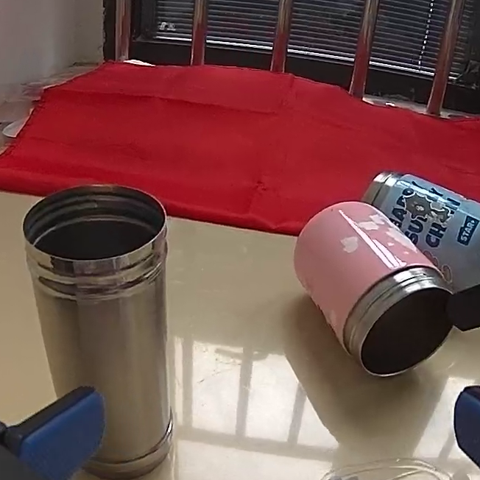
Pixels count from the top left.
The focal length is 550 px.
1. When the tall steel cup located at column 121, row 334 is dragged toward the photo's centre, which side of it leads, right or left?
Right
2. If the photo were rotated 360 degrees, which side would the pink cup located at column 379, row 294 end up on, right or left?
Right
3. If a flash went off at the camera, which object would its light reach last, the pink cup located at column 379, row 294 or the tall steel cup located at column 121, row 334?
The pink cup
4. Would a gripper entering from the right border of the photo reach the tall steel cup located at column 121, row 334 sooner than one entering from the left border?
No
